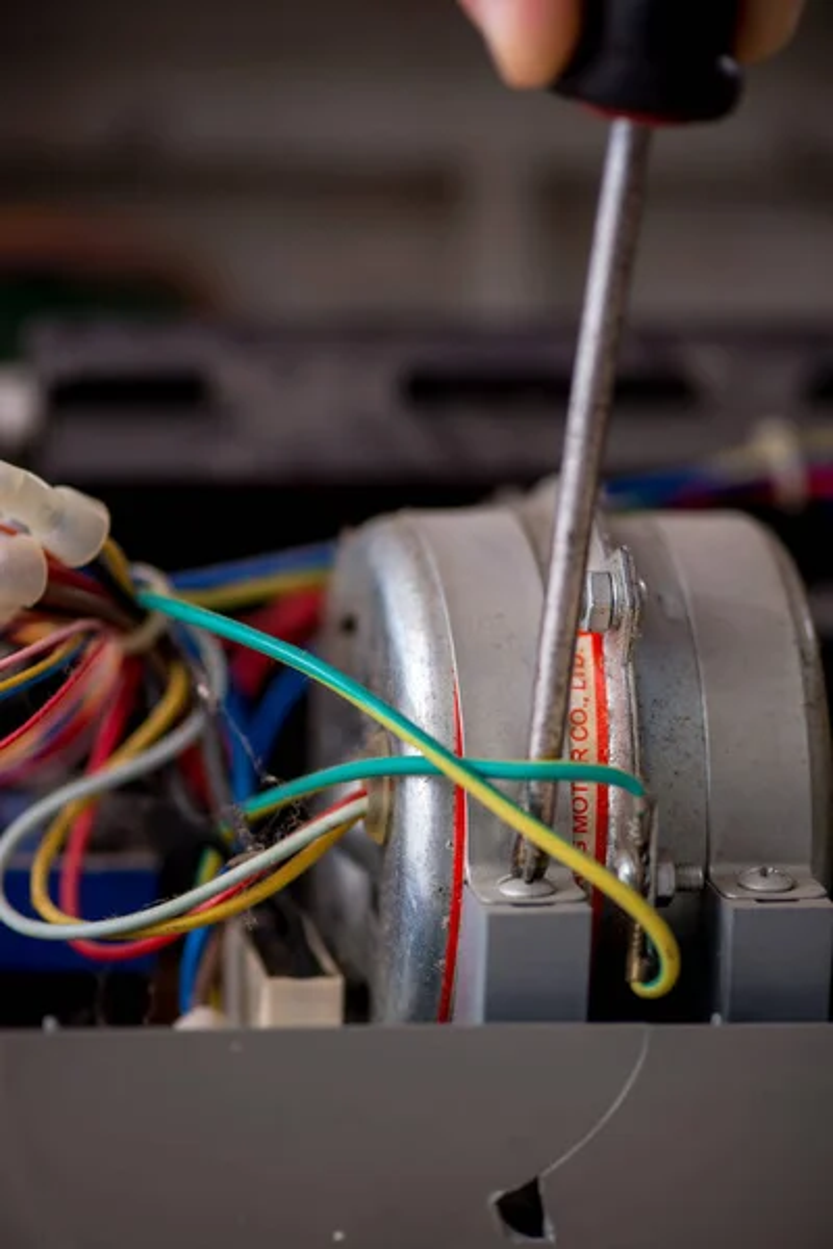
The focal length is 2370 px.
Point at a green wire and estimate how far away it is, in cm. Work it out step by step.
Location: (375, 712)
Opposite edges: (142, 592), (675, 946)
Size in pixels = sqrt((675 - 142)^2 + (946 - 592)^2) = 640 px
Real size ≈ 8.9 cm
Distance from the camera = focal length * real size / size in pixels = 2370 * 8.9 / 640 = 33.0 cm
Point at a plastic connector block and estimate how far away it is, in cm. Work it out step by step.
Location: (73, 527)
Opposite edges: (73, 567), (76, 490)
Size in pixels = sqrt((76 - 73)^2 + (567 - 490)^2) = 77 px
Real size ≈ 1.1 cm
Distance from the camera = focal length * real size / size in pixels = 2370 * 1.1 / 77 = 33.9 cm
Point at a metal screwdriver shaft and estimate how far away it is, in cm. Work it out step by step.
Location: (582, 459)
Opposite edges: (525, 877), (625, 121)
Size in pixels = sqrt((625 - 525)^2 + (877 - 121)^2) = 763 px
Real size ≈ 9.9 cm
Distance from the camera = focal length * real size / size in pixels = 2370 * 9.9 / 763 = 30.8 cm
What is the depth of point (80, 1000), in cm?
37.8
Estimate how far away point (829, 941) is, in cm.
32.9
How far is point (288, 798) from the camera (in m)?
0.338
